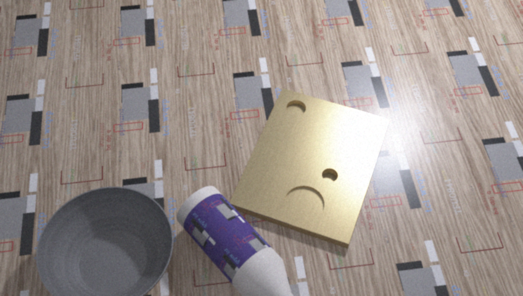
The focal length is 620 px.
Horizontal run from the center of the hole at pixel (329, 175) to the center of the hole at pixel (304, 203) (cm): 5.8
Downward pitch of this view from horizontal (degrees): 56
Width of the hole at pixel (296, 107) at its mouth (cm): 2.9
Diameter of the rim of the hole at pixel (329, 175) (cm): 2.3
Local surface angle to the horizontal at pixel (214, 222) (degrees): 13
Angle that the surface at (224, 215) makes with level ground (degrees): 16
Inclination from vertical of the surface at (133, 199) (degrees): 29
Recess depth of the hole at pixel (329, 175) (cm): 1.2
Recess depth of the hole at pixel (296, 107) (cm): 0.8
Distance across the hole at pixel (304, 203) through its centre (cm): 5.4
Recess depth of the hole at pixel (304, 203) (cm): 0.4
